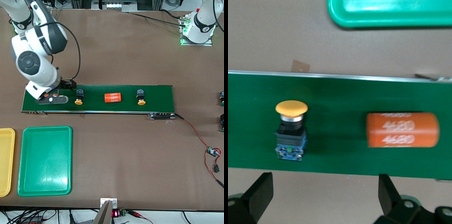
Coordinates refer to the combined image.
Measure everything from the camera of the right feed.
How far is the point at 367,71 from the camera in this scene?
0.970ft

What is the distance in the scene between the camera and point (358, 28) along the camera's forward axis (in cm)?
27.5

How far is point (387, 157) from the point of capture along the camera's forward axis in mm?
268

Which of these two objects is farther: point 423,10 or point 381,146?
point 423,10

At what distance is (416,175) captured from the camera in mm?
276

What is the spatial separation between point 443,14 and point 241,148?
1.168ft

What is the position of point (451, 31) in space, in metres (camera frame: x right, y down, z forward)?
(0.169, -0.123, 0.272)

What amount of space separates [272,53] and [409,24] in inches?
8.42

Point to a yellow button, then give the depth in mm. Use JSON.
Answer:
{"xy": [290, 130], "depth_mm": 232}

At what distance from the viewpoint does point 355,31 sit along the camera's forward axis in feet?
0.91

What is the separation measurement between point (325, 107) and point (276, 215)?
310 mm

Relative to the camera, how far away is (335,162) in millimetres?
272

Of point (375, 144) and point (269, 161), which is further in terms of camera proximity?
point (269, 161)

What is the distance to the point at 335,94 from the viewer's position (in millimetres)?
240

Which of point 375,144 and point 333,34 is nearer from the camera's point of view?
point 375,144

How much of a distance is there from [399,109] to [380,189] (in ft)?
0.44

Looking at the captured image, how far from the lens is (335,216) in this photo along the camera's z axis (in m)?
0.40

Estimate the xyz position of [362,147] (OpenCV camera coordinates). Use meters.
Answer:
(0.033, 0.052, 0.263)
